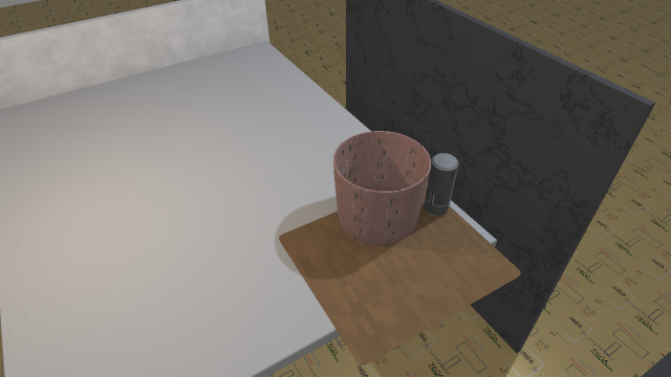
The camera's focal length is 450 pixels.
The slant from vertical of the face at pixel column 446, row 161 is 89°.
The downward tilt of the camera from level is 43°.
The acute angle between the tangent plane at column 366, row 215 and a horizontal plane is 87°.
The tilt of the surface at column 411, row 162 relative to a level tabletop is 87°.
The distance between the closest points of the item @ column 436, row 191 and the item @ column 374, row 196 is 0.9 cm.
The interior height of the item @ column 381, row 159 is 14.5 cm.
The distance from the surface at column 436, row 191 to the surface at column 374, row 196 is 17.1 cm.
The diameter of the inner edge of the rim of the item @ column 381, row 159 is 18.0 cm.
